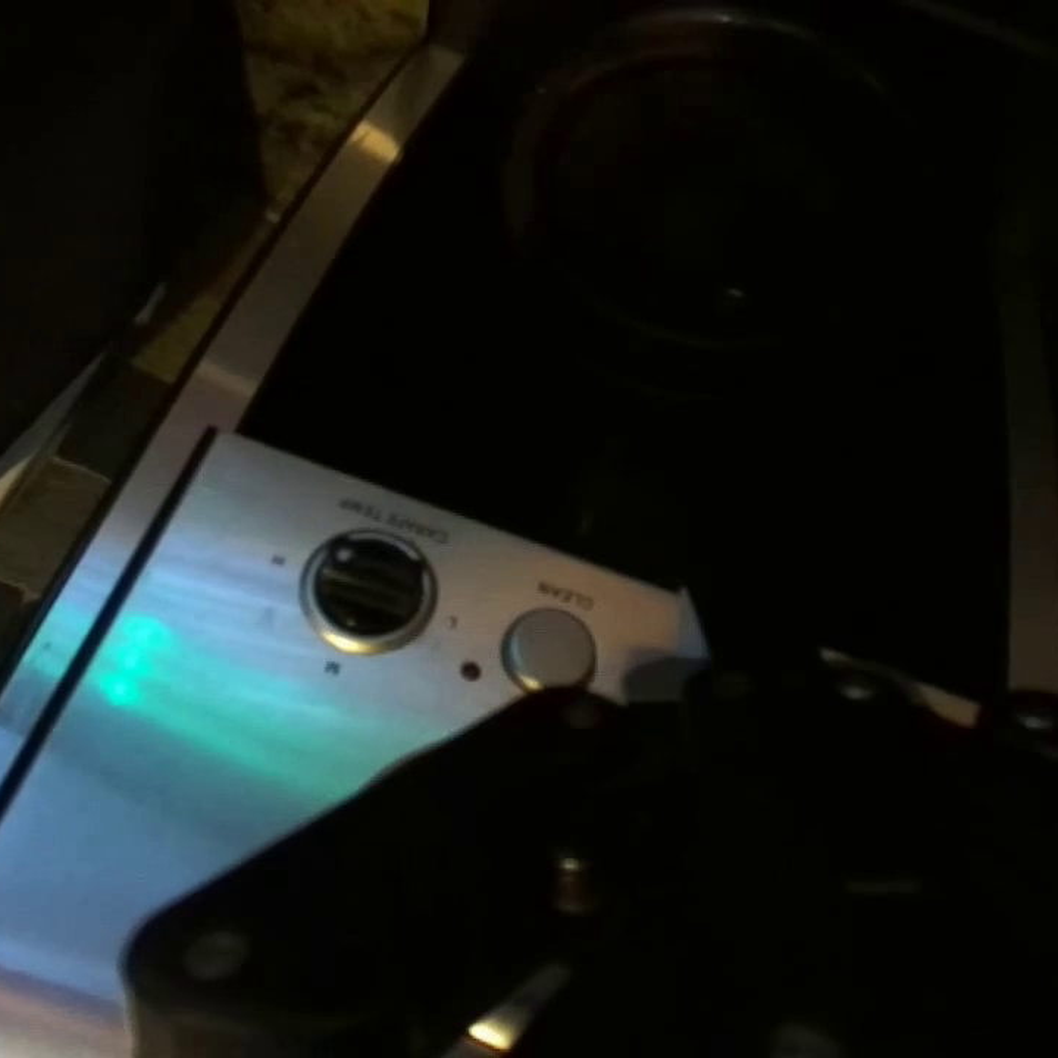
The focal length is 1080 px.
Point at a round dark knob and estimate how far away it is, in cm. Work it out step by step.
Position in the image: (369, 589)
Edge pixels: (303, 592), (435, 592)
Size in the image = 435 - 303 = 132 px
Real size ≈ 2.0 cm
Distance = focal length * real size / size in the image = 1080 * 2.0 / 132 = 16.4 cm
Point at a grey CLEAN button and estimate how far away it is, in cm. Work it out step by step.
Position in the image: (545, 641)
Edge pixels: (501, 653), (595, 643)
Size in the image = sqrt((595 - 501)^2 + (653 - 643)^2) = 95 px
Real size ≈ 1.5 cm
Distance = focal length * real size / size in the image = 1080 * 1.5 / 95 = 17.1 cm
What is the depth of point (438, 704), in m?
0.16
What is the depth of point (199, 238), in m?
0.43
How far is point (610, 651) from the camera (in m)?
0.17
